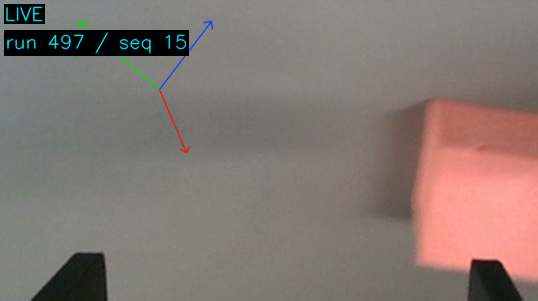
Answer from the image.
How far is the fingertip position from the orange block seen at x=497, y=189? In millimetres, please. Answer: About 132 mm.
